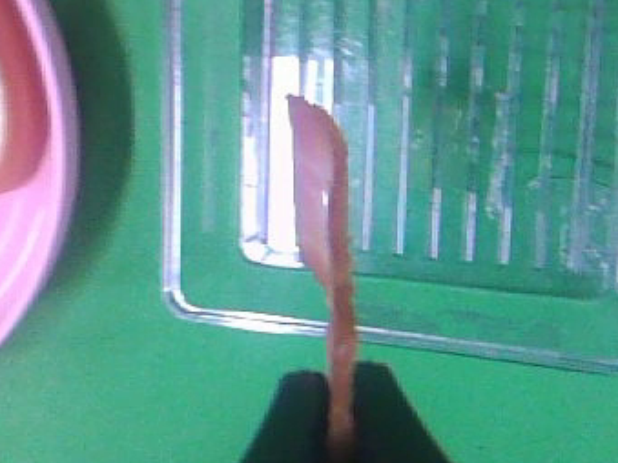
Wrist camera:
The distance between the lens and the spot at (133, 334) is 0.32 metres.
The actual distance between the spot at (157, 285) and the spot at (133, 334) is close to 0.02 metres.
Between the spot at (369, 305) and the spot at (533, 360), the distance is 0.05 metres.
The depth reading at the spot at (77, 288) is 0.32 metres.
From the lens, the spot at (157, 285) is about 0.31 metres away.
